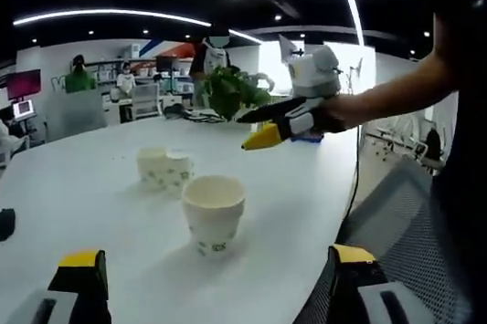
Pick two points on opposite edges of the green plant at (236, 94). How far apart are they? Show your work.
True size ≈ 29.1 cm
Endpoints: (206, 94), (269, 94)
Apparent size = 269 - 206 = 63 px
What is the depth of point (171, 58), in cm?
379.0
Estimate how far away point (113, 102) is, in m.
2.742
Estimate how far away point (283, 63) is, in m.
1.906
